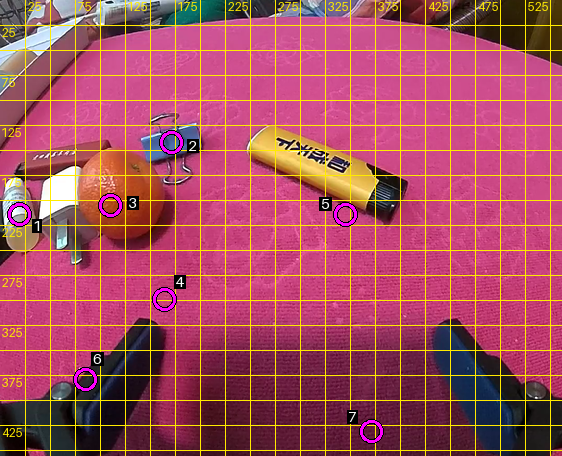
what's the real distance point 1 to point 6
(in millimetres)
114
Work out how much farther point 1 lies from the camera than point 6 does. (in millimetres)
60
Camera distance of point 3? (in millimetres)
115
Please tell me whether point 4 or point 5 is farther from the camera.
point 5
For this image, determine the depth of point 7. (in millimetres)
91
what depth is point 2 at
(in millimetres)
164
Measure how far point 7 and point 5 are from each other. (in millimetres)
92
